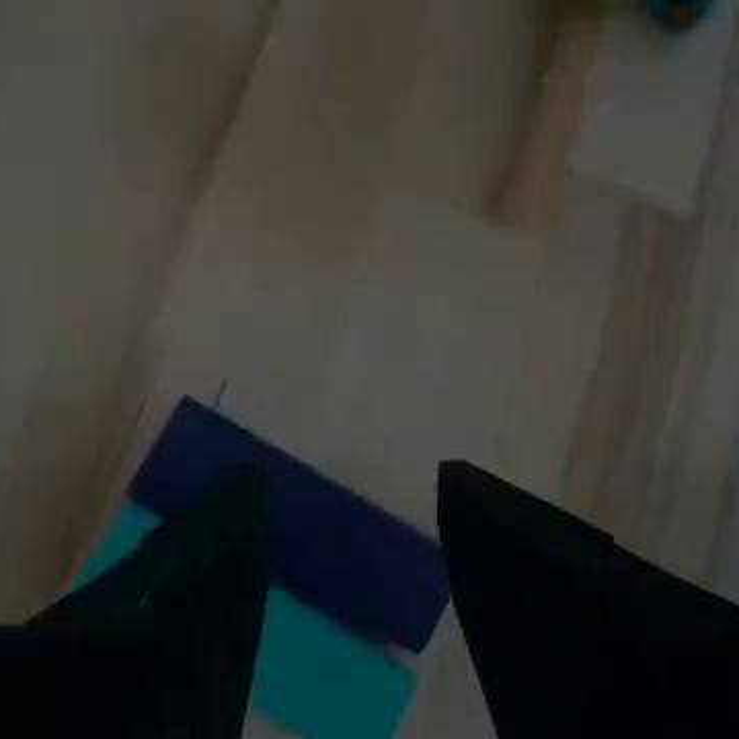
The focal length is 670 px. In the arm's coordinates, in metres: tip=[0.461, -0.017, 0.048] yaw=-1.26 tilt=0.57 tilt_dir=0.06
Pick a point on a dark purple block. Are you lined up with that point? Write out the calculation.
Dark purple block: at (352, 561)
Going straight down, the gripper lands at: (309, 491)
Error right in the image ≈ 0.010 m
Error up in the image ≈ -0.015 m
Image right, in the arm's axes = (cos(yaw), sin(yaw)) = (cos(-1.26), sin(-1.26)) = (0.306, -0.952)
Image up, in the arm's axes = (-sin(yaw), cos(yaw)) = (0.952, 0.306)
Move = error right × image right + error up × image up = 0.010 × (0.306, -0.952) + (-0.015) × (0.952, 0.306) = (-0.011, -0.014) m
New position = tip + move = (0.461, -0.017) + (-0.011, -0.014) = (0.450, -0.031) m
Distance to move = √((-0.011)² + (-0.014)²) = 0.018 m
Lined up (within 0.02 m)? 0.018 < 0.02, so yes
